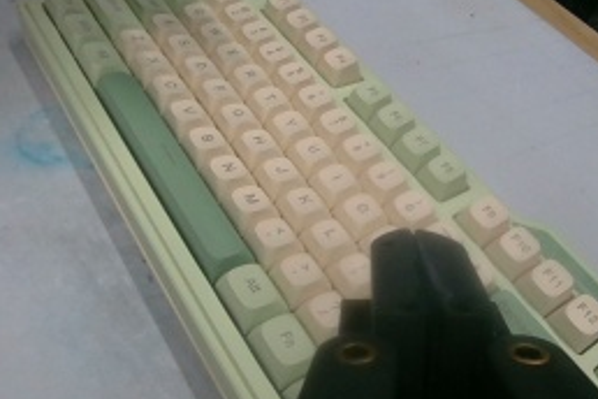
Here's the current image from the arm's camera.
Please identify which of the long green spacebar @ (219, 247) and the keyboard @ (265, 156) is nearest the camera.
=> long green spacebar
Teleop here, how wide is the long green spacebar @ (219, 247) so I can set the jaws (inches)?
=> 0.7
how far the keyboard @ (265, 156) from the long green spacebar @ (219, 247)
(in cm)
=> 5.2
